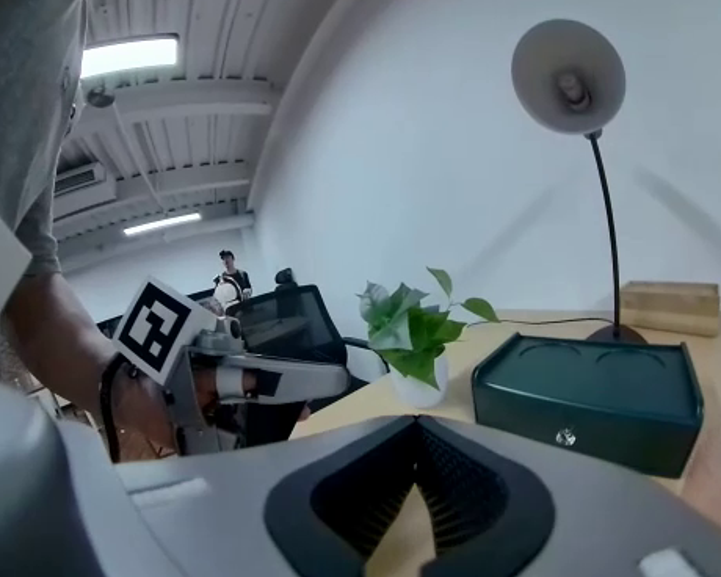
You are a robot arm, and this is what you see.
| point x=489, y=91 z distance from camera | 0.565 m. |
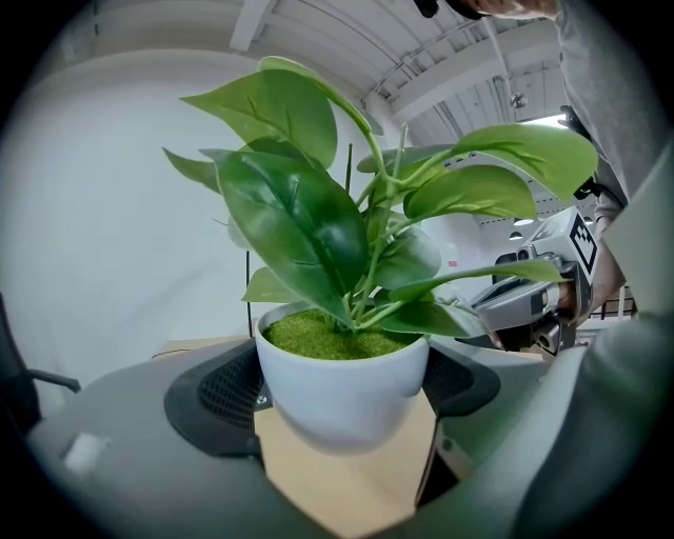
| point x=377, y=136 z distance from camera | 1.172 m. |
